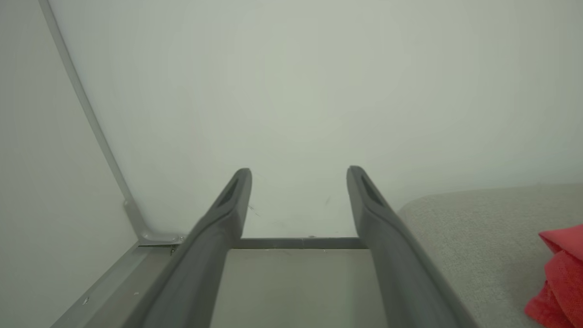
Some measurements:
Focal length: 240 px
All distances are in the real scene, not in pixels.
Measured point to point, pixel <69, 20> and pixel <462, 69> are 107.2 cm apart.
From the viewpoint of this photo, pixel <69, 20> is 71.4 cm away.
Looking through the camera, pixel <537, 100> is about 54.8 cm away.
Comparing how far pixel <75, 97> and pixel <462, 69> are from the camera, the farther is pixel <75, 97>.
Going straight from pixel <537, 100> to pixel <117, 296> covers 133.7 cm.
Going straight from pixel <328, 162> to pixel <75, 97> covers 85.7 cm.
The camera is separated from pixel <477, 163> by 63.4 cm.
